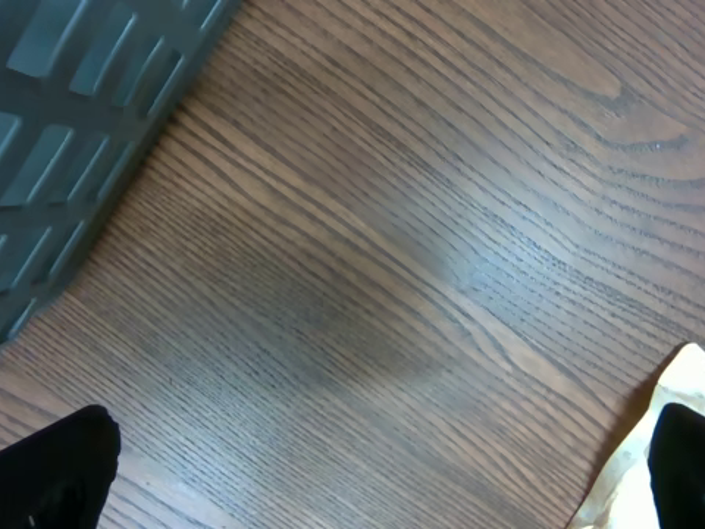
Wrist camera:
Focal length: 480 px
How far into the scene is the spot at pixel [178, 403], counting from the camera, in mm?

Estimated at 240 mm.

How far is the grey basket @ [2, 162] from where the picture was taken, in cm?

I'd say 11.8 cm.

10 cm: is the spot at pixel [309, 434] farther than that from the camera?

Yes

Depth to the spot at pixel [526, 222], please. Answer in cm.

Close to 22.3 cm.

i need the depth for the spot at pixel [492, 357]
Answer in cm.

Maybe 23.0 cm.

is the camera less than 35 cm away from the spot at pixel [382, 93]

Yes

